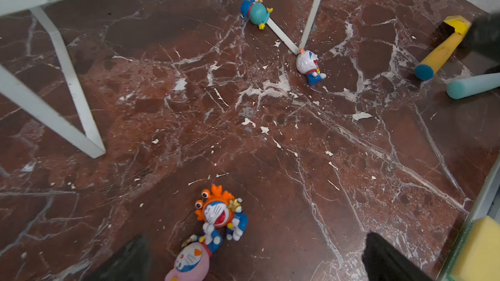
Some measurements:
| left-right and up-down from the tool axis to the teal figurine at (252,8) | left 0.002m, up 0.081m |
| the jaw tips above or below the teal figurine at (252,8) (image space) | below |
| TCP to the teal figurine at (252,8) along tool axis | 0.315m |
